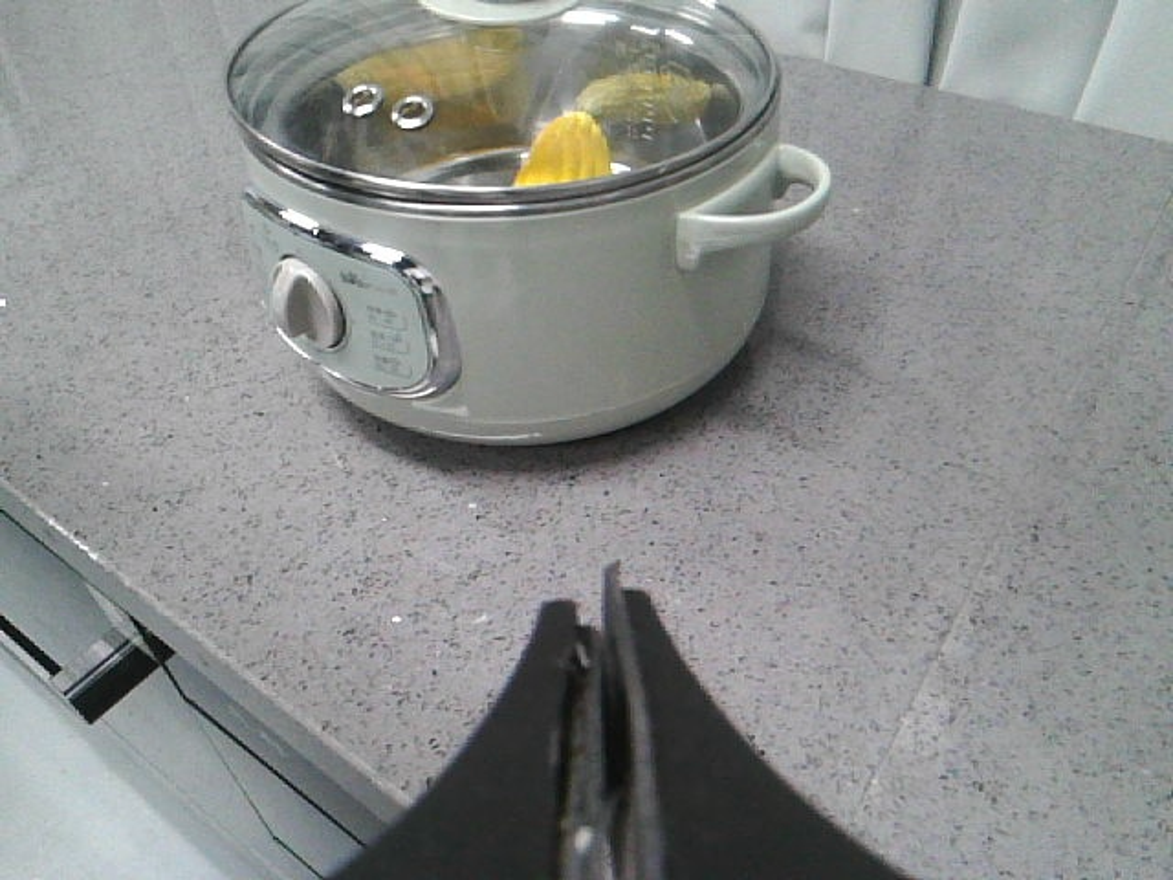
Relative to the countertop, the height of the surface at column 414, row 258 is 0.12 m.
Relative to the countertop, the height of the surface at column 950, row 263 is 0.00 m.
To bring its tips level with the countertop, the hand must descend 0.20 m.
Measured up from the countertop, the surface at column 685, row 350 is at 0.05 m.
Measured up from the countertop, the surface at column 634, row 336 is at 0.07 m.
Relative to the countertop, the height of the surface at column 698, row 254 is 0.11 m.
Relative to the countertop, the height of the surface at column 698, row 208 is 0.12 m.
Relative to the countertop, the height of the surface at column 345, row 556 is 0.00 m.
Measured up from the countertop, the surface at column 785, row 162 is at 0.12 m.
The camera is 0.30 m above the countertop.
